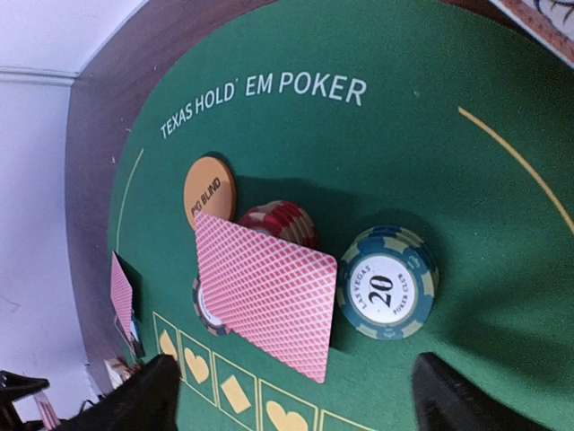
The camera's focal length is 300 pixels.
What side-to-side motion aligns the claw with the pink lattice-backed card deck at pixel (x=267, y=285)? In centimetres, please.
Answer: 1.2 centimetres left
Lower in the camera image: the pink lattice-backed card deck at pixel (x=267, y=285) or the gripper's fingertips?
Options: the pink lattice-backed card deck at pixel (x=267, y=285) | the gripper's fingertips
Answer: the gripper's fingertips
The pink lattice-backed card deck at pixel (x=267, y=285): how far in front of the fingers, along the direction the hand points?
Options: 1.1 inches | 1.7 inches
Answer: 1.7 inches
